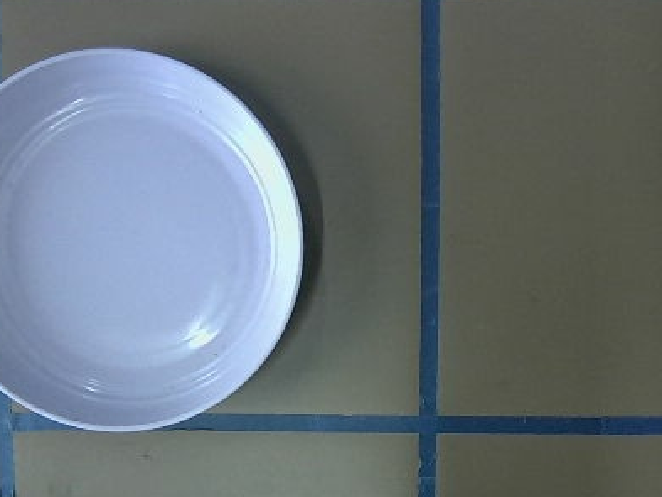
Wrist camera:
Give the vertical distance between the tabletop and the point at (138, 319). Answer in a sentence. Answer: Measured up from the tabletop, the point at (138, 319) is at 0.000 m.
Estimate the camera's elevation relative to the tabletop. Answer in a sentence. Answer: The camera is 0.429 m above the tabletop.
